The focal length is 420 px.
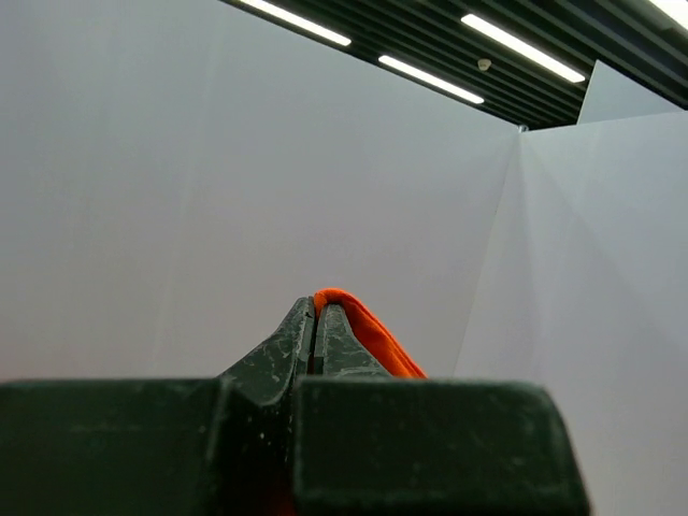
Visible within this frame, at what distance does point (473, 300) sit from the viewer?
1.227 metres

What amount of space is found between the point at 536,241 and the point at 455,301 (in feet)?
0.901

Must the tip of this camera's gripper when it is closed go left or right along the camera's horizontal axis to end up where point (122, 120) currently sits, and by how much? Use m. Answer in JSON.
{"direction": "left", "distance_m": 0.399}

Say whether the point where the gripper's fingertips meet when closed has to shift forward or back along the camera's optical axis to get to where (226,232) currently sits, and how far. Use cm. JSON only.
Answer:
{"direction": "forward", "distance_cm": 76.6}

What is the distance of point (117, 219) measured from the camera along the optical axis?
823 millimetres

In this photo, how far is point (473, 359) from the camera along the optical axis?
3.900 feet

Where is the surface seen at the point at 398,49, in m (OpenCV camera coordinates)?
(0.491, -1.669, 3.301)

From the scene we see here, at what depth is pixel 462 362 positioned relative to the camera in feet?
4.002

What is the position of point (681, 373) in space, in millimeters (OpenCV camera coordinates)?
(617, 199, 747)

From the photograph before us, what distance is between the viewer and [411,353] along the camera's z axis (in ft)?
3.859

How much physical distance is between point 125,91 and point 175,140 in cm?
12.0

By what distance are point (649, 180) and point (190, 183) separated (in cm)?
93.0

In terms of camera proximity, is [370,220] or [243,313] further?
[370,220]

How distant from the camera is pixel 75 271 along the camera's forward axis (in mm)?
809

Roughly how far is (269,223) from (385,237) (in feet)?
0.997

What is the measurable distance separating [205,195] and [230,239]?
0.107m

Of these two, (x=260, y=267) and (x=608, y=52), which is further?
(x=608, y=52)

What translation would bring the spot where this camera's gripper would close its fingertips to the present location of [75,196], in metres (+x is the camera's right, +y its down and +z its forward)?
(-0.482, -0.140, 0.635)

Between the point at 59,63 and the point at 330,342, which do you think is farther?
the point at 59,63

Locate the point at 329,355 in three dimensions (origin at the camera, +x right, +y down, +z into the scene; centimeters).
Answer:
(-0.1, 2.1, 9.3)

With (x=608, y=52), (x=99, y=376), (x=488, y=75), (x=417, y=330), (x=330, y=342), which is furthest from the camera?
(x=488, y=75)

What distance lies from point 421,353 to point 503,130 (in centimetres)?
65.6

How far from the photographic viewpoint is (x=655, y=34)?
2.420m

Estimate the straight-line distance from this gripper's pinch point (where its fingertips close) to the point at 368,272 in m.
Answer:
0.932

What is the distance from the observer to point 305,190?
970 mm

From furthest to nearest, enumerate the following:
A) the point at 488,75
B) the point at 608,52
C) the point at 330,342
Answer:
the point at 488,75, the point at 608,52, the point at 330,342

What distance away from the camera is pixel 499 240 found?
117.1cm
